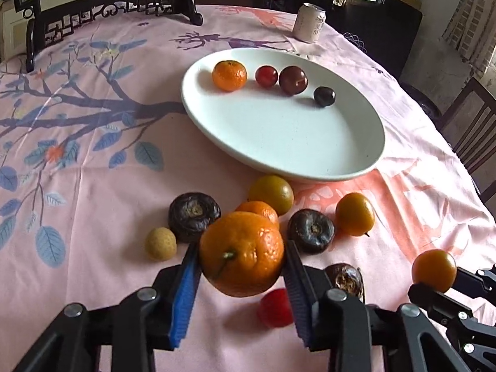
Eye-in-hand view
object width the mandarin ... 35mm
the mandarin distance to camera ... 96mm
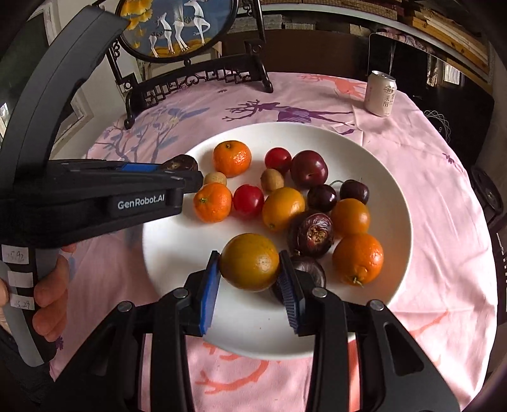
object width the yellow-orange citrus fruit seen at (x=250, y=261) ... 34mm
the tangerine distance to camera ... 205mm
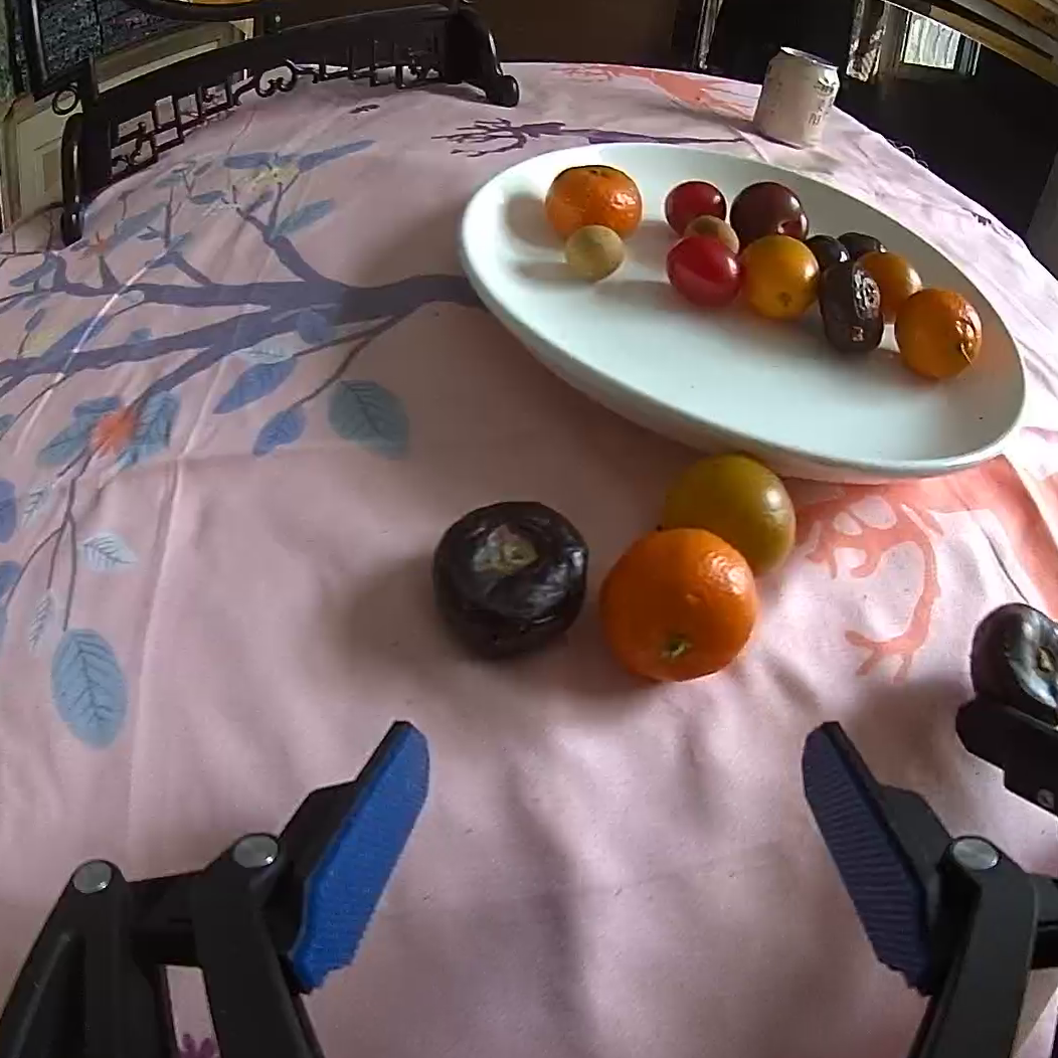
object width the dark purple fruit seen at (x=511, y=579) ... 38mm
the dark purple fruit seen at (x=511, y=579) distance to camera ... 150mm
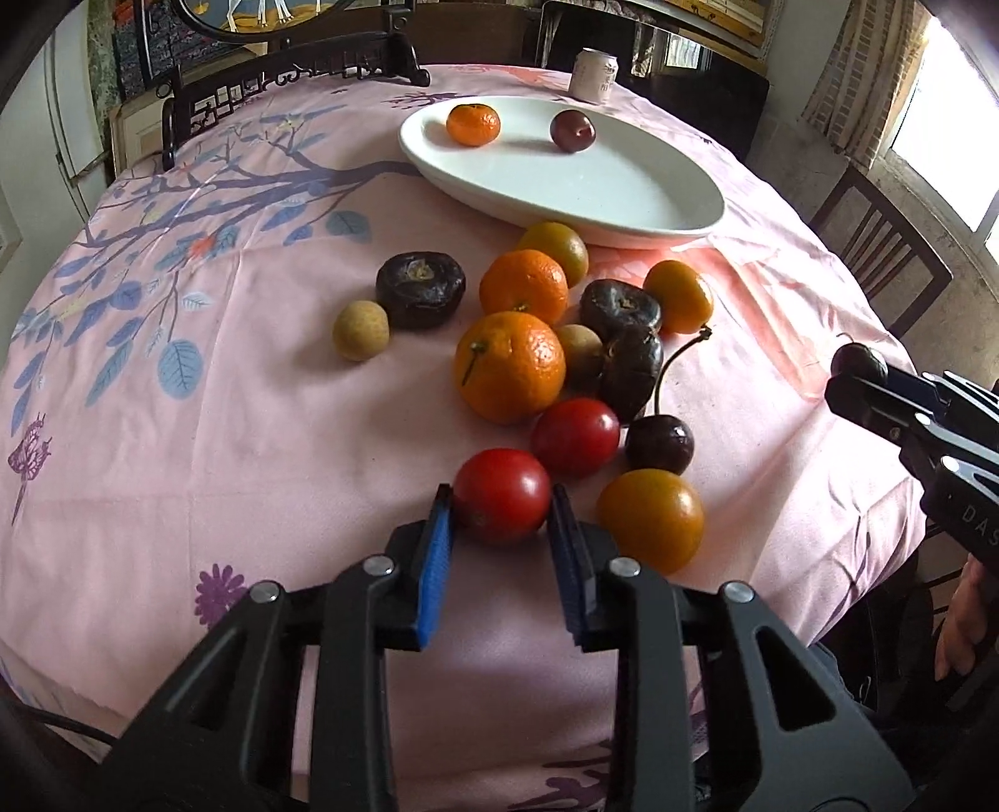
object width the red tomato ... 28mm
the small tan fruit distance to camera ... 144mm
